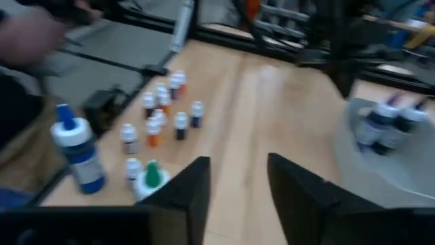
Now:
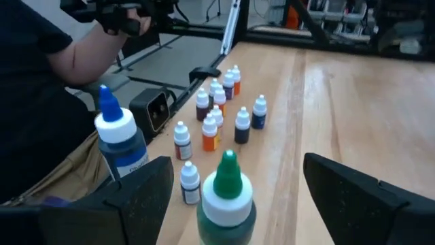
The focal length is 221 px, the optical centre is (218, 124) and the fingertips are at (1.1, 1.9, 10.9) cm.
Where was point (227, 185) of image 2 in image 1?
[153, 180]
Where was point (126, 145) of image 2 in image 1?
[80, 147]
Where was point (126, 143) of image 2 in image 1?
[81, 146]
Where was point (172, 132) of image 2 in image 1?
[119, 131]
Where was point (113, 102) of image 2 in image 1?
[70, 115]
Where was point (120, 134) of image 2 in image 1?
[77, 139]
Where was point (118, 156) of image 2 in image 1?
[75, 155]
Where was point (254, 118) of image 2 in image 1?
[192, 119]
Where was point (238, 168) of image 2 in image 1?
[160, 170]
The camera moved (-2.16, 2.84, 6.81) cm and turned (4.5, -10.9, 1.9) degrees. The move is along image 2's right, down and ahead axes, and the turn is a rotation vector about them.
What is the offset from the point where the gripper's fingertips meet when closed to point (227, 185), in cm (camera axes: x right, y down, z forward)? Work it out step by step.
Same point in image 1: (153, 180)
Lens distortion: small
Corrected for the turn = (153, 180) rotated by (-4.5, 10.9, -1.9) degrees = (198, 198)
Shift in x = 198 - 227 = -29 px
Pixels from centre = 198 - 218 = -20 px
Depth = (focal length * move right - pixels from centre * move ahead) / shift = (221 * (-2.16) - (-20) * 6.81) / (-29) = (-477.36 - (-136.2)) / (-29) = -341.16 / (-29) = 11.8 cm
Right of the camera = (x - centre x) * depth / focal length = (227 - 218) * 11.8 / 221 = 0.5 cm
Down from the camera = (y - centre y) * depth / focal length = (185 - 124) * 11.8 / 221 = 3.3 cm
From the fingertips = (right, down, depth) - fingertips = (0.5, 3.3, 11.8) - (1.1, 1.9, 10.9) = (-0.6, 1.4, 0.9) cm
Would the fingertips close on that exact spot? maybe
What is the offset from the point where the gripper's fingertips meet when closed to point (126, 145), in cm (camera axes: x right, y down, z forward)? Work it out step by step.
Same point in image 1: (80, 147)
Lens distortion: small
Corrected for the turn = (80, 147) rotated by (-4.5, 10.9, -1.9) degrees = (133, 165)
Shift in y = 165 - 145 = 20 px
Pixels from centre = 165 - 124 = 41 px
Depth = (focal length * move down - pixels from centre * move ahead) / shift = (221 * 2.84 - 41 * 6.81) / 20 = (627.64 - 279.21) / 20 = 348.43 / 20 = 17.4 cm
Right of the camera = (x - centre x) * depth / focal length = (126 - 218) * 17.4 / 221 = -7.2 cm
Down from the camera = (y - centre y) * depth / focal length = (145 - 124) * 17.4 / 221 = 1.7 cm
From the fingertips = (right, down, depth) - fingertips = (-7.2, 1.7, 17.4) - (1.1, 1.9, 10.9) = (-8.3, -0.2, 6.5) cm
Would the fingertips close on that exact spot? no
